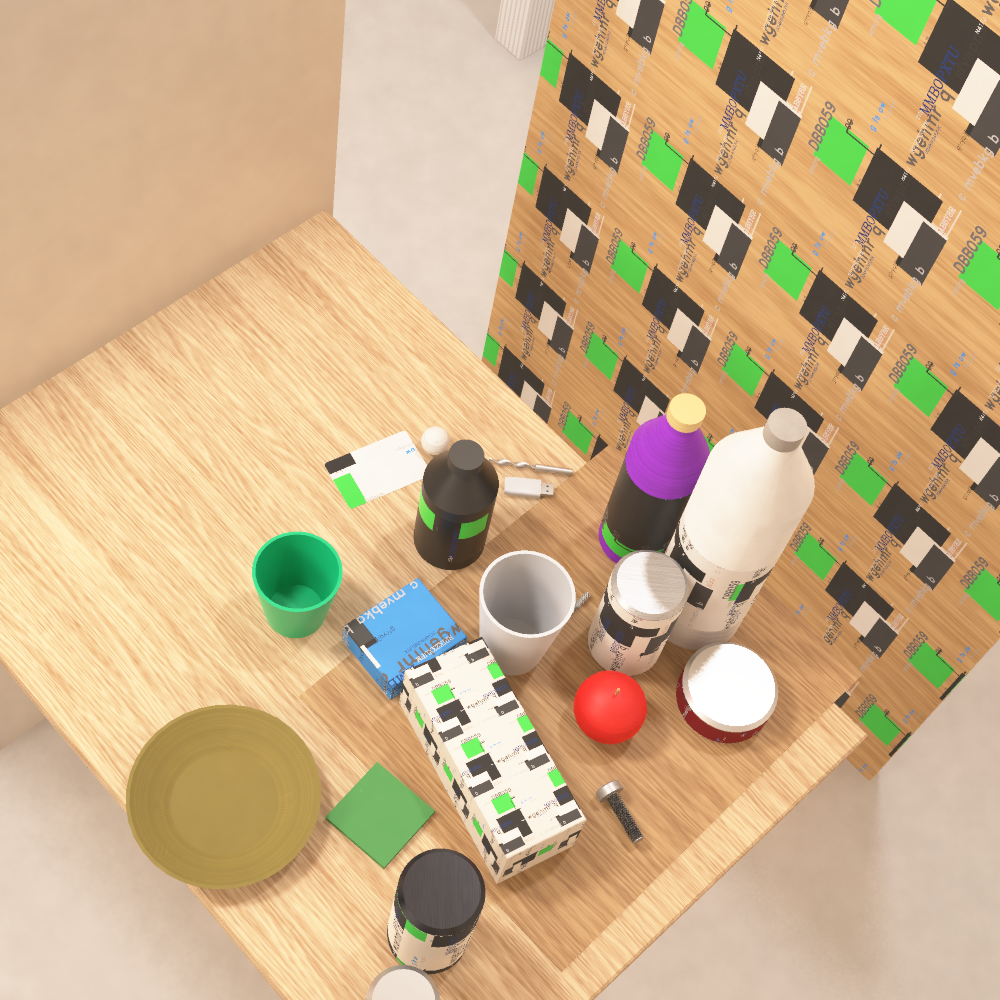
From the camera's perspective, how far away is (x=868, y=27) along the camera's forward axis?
145.8 cm

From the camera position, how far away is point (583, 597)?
1.499 meters

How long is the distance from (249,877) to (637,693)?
0.354 meters

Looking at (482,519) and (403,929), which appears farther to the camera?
(482,519)

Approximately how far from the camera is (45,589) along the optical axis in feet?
4.746

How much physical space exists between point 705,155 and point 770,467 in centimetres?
56.3

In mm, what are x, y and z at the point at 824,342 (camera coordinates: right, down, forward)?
(340, -165, 1750)

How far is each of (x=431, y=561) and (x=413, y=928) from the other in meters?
0.375

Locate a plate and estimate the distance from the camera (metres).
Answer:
[223,796], 1.371 metres

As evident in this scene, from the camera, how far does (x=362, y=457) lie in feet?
5.090

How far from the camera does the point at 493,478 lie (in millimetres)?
1428

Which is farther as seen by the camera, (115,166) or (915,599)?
(915,599)

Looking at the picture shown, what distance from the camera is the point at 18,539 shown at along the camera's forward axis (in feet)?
4.813

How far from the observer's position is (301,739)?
138.3 centimetres

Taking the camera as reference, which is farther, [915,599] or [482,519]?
[915,599]

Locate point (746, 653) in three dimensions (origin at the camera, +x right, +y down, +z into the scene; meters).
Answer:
(0.216, 0.134, 1.461)

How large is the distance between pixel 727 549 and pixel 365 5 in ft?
5.672

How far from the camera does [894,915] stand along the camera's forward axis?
6.923ft
